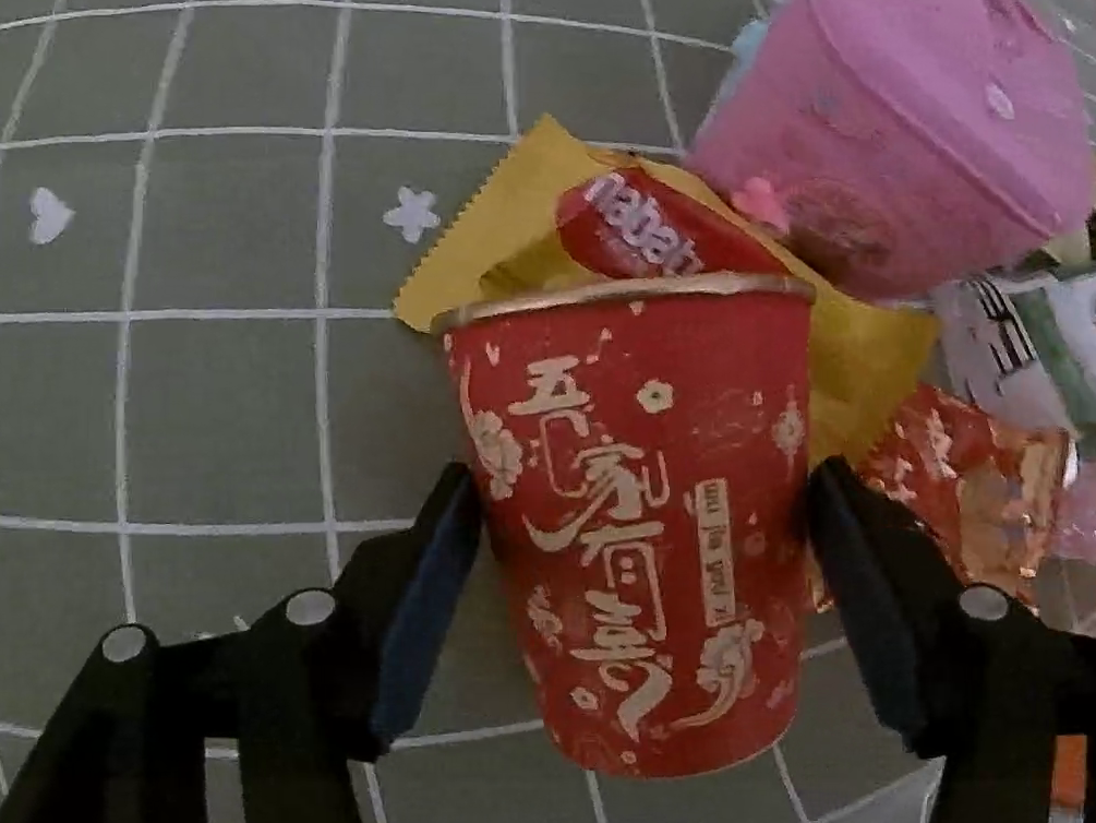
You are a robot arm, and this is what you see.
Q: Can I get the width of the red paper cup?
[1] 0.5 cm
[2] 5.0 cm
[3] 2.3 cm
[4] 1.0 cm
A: [2]
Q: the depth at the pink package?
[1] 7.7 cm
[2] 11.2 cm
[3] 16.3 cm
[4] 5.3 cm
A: [2]
